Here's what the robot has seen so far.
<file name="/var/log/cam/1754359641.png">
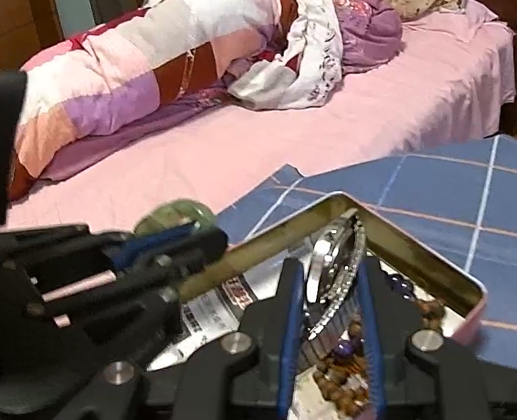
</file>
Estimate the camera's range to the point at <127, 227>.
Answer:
The point at <127, 227> sits about 25.4 inches away.
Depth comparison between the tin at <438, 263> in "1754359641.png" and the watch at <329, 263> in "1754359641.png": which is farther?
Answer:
The tin is more distant.
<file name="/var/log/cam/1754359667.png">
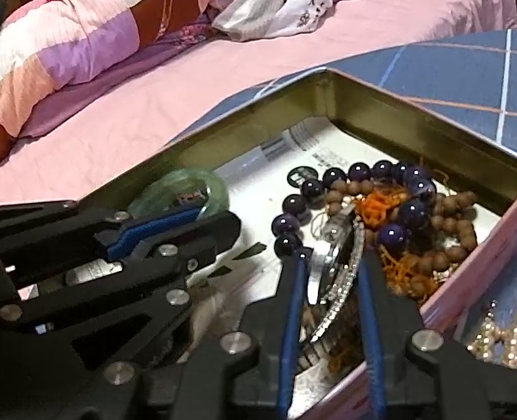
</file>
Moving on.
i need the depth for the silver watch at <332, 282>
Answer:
About 4.7 inches.
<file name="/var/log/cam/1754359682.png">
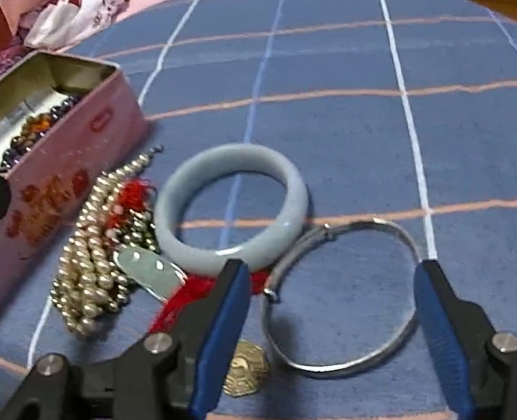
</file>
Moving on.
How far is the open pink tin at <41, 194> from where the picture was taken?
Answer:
Roughly 7.6 inches from the viewpoint.
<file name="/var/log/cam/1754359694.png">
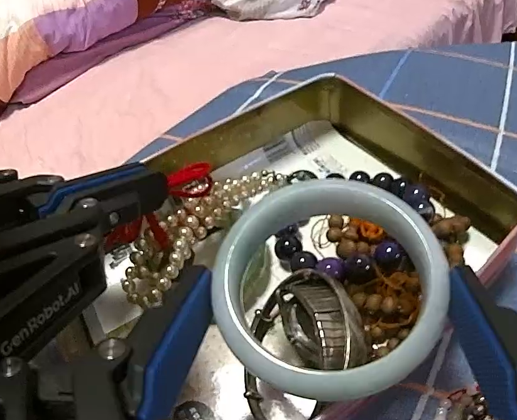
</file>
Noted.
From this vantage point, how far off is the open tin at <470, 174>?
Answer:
That's 6.5 inches.
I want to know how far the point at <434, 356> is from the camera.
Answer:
6.0 inches.
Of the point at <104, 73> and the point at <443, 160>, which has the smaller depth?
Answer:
The point at <443, 160> is closer.
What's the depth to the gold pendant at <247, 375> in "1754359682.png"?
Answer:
That's 5.4 inches.
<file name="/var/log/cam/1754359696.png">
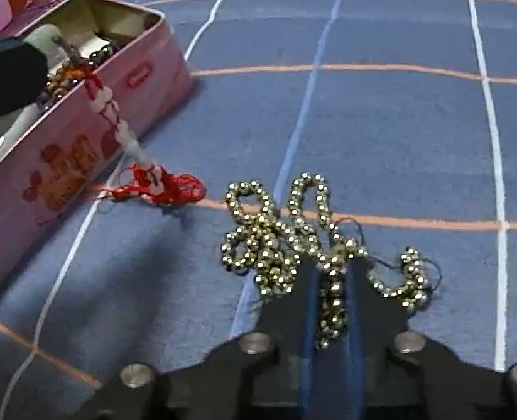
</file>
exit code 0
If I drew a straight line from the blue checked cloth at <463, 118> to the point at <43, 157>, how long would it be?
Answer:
Just about 8.0 inches.
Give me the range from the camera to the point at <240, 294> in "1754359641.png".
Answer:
The camera is 11.4 inches from the point at <240, 294> in "1754359641.png".
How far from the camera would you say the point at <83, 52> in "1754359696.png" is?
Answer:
It's roughly 11.0 inches from the lens.
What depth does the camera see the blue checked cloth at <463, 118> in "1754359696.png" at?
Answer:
Somewhere near 6.2 inches.
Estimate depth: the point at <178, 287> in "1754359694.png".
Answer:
4.4 inches, roughly.
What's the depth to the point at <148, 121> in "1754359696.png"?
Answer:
8.1 inches, roughly.
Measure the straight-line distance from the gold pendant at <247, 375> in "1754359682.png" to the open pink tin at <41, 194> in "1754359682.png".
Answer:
About 5.7 inches, straight-line.
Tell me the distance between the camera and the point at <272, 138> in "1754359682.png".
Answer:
About 8.4 inches from the camera.
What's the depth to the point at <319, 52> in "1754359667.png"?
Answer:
Close to 27.0 inches.
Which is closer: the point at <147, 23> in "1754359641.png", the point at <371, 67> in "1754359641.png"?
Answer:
It looks like the point at <147, 23> in "1754359641.png" is nearer.
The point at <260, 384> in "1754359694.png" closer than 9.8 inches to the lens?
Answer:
yes
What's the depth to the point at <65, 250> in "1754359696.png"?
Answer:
I'd estimate 6.9 inches.
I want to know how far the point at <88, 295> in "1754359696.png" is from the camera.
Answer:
I'd say 6.2 inches.
